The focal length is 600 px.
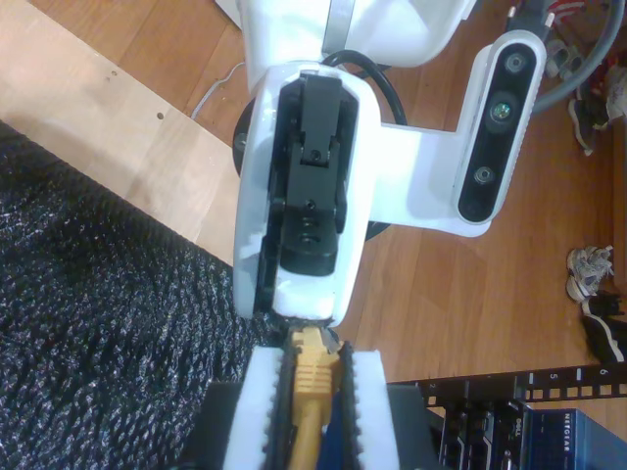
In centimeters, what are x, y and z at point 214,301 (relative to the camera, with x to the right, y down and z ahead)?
(-9.6, 6.2, 53.7)

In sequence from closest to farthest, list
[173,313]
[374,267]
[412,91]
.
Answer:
[173,313], [374,267], [412,91]

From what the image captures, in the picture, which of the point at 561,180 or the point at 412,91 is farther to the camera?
the point at 561,180

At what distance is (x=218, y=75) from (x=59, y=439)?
1419 mm

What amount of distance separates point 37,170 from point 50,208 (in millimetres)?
30

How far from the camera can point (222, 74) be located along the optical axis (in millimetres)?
1726

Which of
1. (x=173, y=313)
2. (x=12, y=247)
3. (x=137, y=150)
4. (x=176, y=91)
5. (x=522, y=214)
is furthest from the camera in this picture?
(x=522, y=214)

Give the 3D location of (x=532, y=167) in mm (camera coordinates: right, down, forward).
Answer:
(993, -305, 2814)

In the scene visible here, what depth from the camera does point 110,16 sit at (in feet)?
4.996

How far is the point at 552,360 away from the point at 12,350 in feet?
8.113

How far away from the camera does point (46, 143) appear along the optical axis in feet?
1.847

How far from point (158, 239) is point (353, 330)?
134.7cm

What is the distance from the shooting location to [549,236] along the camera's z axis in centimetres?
277.1

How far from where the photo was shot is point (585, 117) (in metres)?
3.330

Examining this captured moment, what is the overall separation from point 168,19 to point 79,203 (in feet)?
4.317

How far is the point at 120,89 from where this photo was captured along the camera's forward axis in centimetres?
63.5

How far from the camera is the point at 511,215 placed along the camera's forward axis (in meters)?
2.587

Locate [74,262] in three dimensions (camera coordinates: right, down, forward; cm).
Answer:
(-18.9, 2.3, 46.2)

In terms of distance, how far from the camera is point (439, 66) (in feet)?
8.044

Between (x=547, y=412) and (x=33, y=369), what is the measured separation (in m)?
0.403

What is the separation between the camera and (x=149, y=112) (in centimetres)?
65.3

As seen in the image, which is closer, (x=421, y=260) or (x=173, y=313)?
(x=173, y=313)
